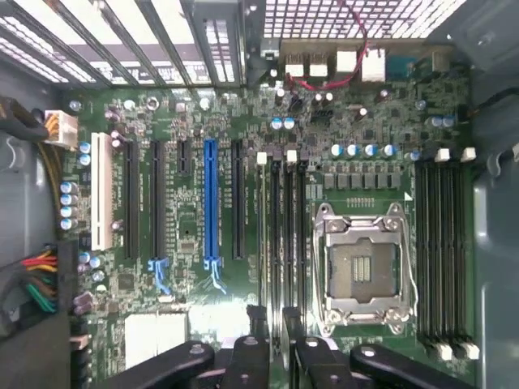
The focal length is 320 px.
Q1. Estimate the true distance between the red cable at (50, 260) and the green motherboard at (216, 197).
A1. The actual distance between the red cable at (50, 260) and the green motherboard at (216, 197) is close to 123 millimetres.

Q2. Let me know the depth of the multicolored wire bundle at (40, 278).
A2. Looking through the camera, the multicolored wire bundle at (40, 278) is about 211 millimetres away.

